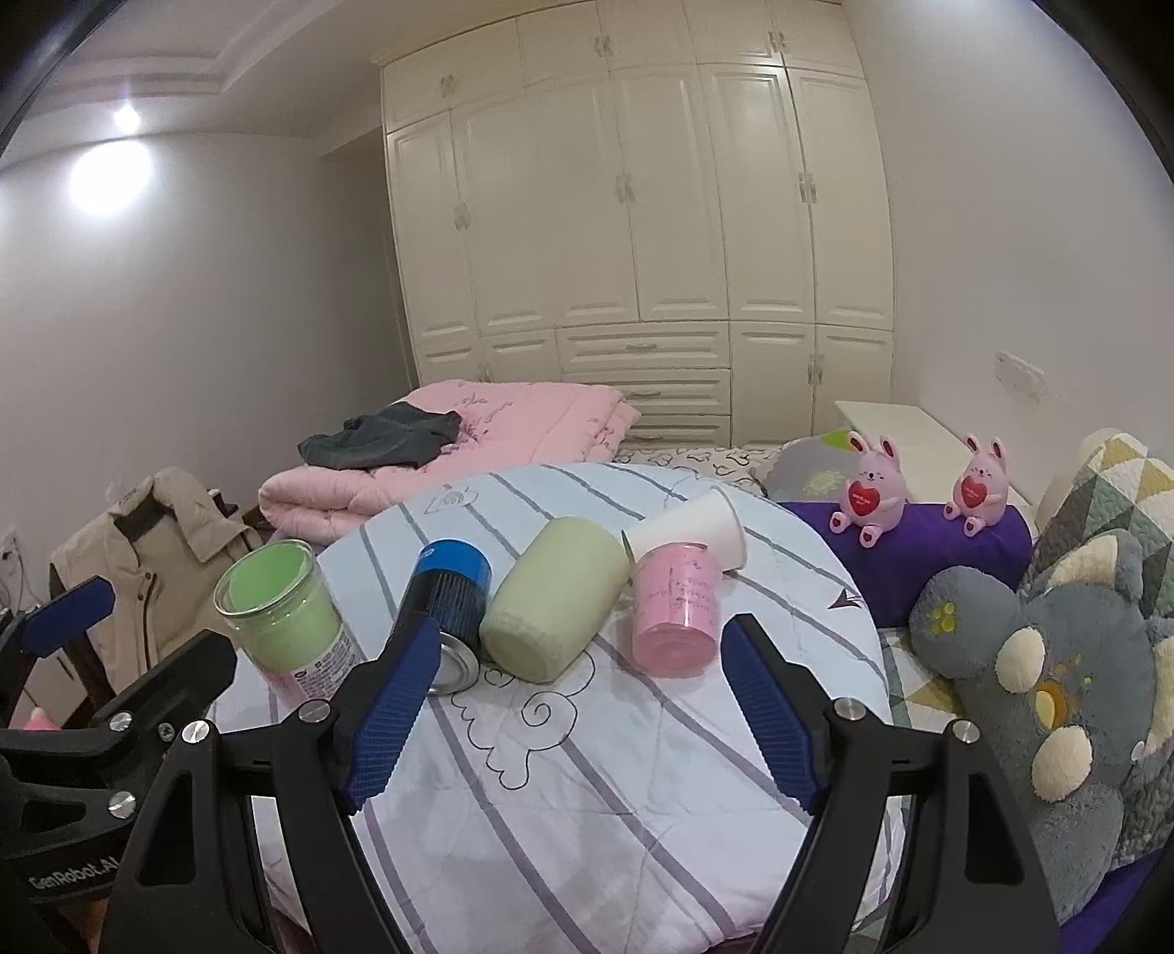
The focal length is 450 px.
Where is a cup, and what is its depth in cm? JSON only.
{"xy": [674, 634], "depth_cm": 25.6}
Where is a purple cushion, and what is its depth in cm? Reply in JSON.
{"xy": [890, 574], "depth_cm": 60.2}
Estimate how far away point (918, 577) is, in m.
0.586
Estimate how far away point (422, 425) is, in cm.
122.1
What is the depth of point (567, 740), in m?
0.243
